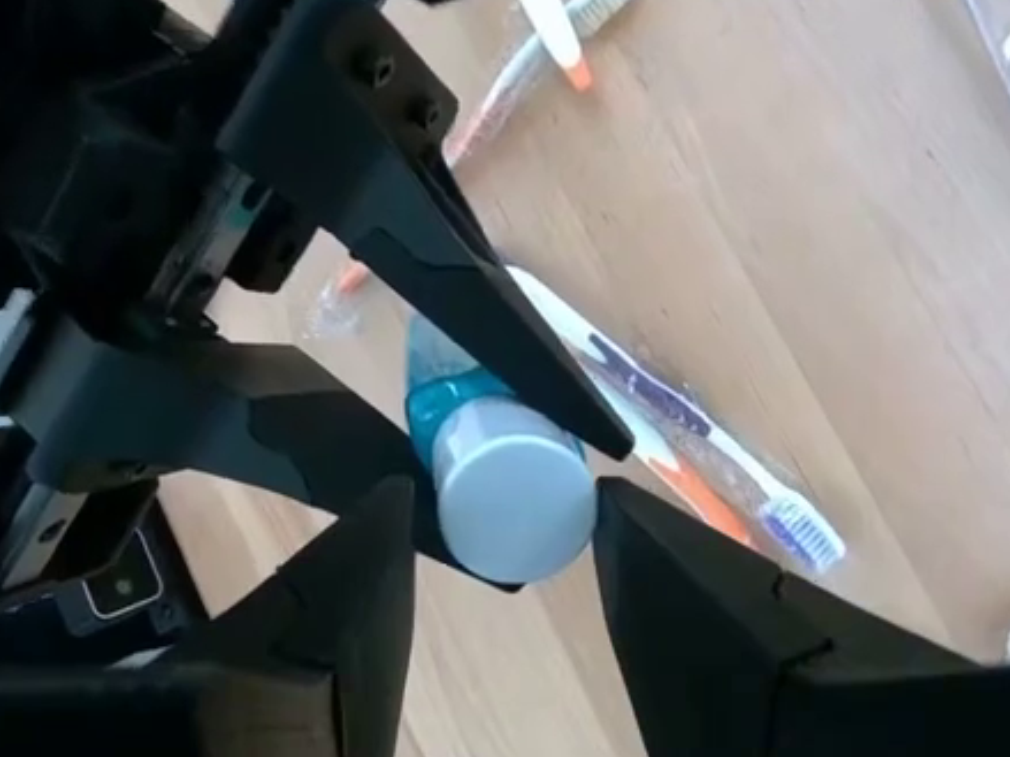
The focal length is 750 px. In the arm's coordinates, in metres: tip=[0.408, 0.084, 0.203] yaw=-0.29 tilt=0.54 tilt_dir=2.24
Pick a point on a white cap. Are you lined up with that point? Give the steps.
White cap: at (511, 509)
Where the gripper would land: (515, 511)
Error right in the image ≈ 0.000 m
Error up in the image ≈ 0.001 m
Image right, in the arm's axes = (cos(yaw), sin(yaw)) = (cos(-0.29), sin(-0.29)) = (0.958, -0.286)
Image up, in the arm's axes = (-sin(yaw), cos(yaw)) = (0.286, 0.958)
Move = error right × image right + error up × image up = 0.000 × (0.958, -0.286) + 0.001 × (0.286, 0.958) = (0.000, 0.001) m
Goal = tip + move = (0.408, 0.084) + (0.000, 0.001) = (0.408, 0.085) m
Distance to move = √(0.000² + 0.001²) = 0.001 m
Lined up (within 0.02 m)? 0.001 < 0.02, so yes
